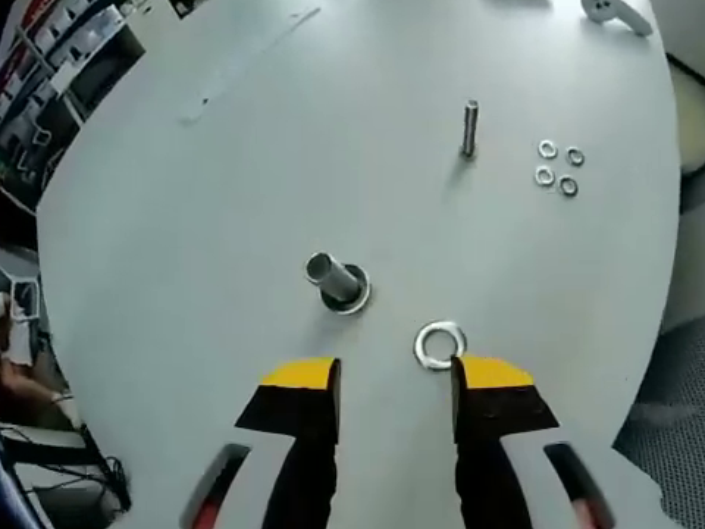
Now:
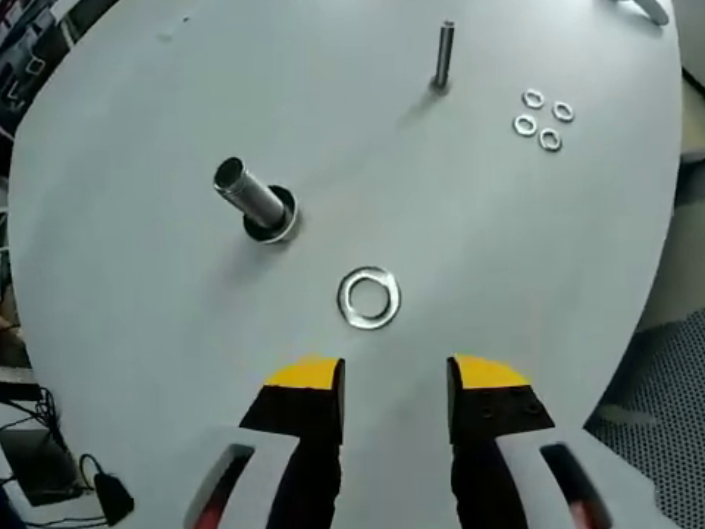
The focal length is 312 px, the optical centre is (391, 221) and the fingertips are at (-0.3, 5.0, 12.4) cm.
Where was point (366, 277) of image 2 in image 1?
[437, 329]
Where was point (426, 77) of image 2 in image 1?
[454, 148]
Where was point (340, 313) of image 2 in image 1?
[415, 360]
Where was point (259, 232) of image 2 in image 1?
[337, 305]
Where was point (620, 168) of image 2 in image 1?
[628, 197]
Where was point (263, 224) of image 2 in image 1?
[341, 298]
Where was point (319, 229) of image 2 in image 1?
[390, 296]
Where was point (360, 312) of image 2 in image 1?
[433, 357]
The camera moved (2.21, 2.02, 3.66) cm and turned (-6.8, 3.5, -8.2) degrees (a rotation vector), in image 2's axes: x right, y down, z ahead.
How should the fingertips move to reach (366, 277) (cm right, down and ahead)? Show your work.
Same point in image 1: (437, 329)
Lens distortion: small
Without the rotation = (437, 329) rotated by (6.8, -3.5, 8.2) degrees = (404, 292)
Disparity in x = 404 - 366 = 38 px
Pixels from centre = 404 - 391 = 13 px
Depth = (focal length × move right - pixels from centre × move ahead) / disparity = (312 × 2.21 - 13 × 3.66) / 38 = (689.52 - 47.58) / 38 = 641.94 / 38 = 16.9 cm
Right of the camera = (x - centre x) × depth / focal length = (366 - 391) × 16.9 / 312 = -1.4 cm
Down from the camera = (y - centre y) × depth / focal length = (277 - 221) × 16.9 / 312 = 3.0 cm
From the fingertips = (right, down, depth) - fingertips = (-1.4, 3.0, 16.9) - (-0.3, 5.0, 12.4) = (-1.1, -2.0, 4.5) cm
Is that point where the fingertips would close? no
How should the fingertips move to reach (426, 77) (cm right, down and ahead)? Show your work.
Same point in image 1: (454, 148)
Lens distortion: too large to triangulate
Depth ≈ 21.7 cm
Right of the camera ≈ 2.7 cm
Down from the camera ≈ -10.9 cm
From the fingertips = (right, down, depth) - fingertips = (2.7, -10.9, 21.7) - (-0.3, 5.0, 12.4) = (3.0, -15.9, 9.3) cm
Is that point where the fingertips would close? no
